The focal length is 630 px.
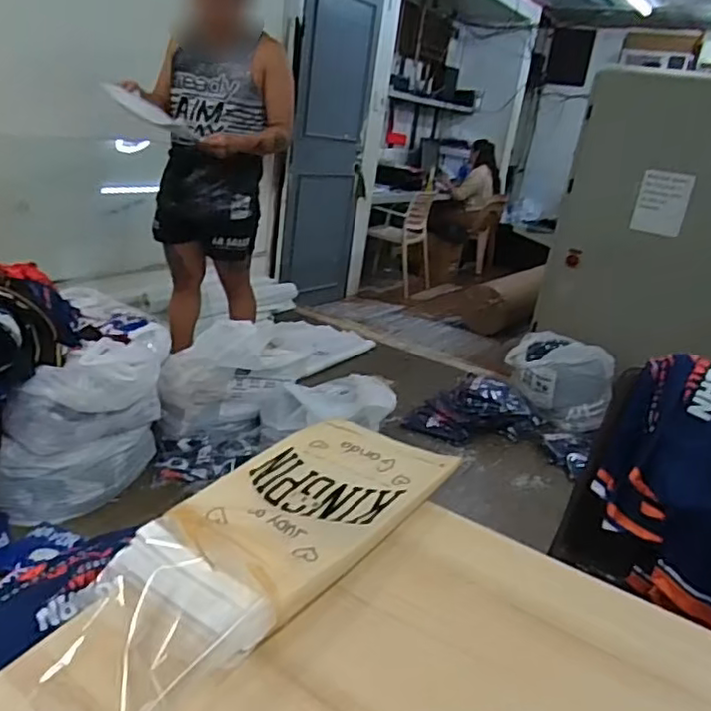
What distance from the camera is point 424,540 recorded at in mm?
744

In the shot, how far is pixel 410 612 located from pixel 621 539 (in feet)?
2.142

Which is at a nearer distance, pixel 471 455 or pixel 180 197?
pixel 180 197

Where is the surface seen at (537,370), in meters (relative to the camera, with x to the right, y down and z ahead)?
(0.783, 0.067, 2.698)

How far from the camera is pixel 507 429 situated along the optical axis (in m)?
2.584

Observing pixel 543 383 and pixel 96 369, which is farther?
pixel 543 383

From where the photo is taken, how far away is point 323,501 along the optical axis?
0.772m

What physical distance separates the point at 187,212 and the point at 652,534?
1.811 metres

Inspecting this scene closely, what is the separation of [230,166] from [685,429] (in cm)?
167.9

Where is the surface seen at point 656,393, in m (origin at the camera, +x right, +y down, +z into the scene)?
(0.545, 0.070, 1.137)

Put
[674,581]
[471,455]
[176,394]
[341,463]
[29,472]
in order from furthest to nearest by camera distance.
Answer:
[471,455] → [176,394] → [29,472] → [674,581] → [341,463]

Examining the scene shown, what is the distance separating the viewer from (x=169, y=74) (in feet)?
7.357

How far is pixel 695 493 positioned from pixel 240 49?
6.343ft

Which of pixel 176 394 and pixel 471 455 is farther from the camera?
pixel 471 455

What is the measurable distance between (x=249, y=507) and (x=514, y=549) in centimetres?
31.2

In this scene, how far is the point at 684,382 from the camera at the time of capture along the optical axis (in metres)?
1.110

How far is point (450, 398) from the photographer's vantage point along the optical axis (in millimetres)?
2618

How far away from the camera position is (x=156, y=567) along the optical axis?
26.81 inches

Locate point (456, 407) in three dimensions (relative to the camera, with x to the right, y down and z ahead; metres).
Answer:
(0.419, 0.216, 2.593)

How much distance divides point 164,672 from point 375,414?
5.453 ft

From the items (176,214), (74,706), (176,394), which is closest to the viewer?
(74,706)

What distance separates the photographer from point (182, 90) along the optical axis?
2.162 meters

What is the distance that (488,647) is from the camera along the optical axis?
0.635 metres
